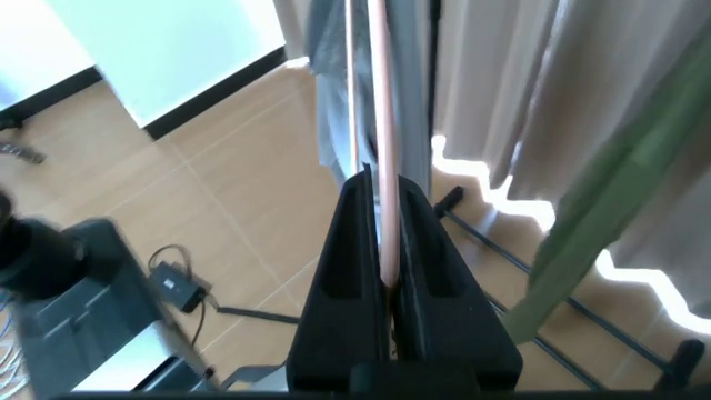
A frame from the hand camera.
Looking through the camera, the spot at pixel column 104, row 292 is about forty-four centimetres away.
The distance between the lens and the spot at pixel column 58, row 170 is one hundred eighty-three centimetres.
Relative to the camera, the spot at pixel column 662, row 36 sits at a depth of sixty-six centimetres.
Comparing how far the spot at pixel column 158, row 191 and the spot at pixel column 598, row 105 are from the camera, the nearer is the spot at pixel column 598, row 105.
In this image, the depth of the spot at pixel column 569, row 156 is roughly ninety-nine centimetres.
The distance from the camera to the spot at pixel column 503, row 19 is eighty-three centimetres.
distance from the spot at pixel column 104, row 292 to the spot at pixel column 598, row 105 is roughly one hundred one centimetres
